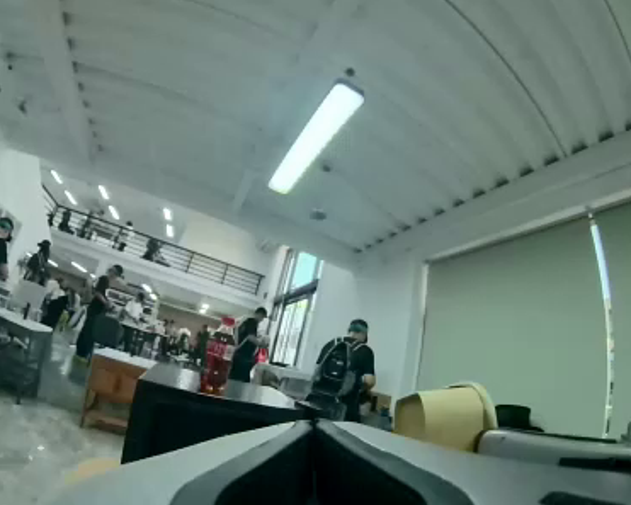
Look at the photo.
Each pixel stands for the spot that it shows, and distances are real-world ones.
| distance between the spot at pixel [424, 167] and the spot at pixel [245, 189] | 165 centimeters |
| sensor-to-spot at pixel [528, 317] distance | 169 centimeters |
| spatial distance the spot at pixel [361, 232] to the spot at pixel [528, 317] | 198 centimeters |
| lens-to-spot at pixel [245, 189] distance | 252 centimeters |
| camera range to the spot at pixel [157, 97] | 177 centimeters |
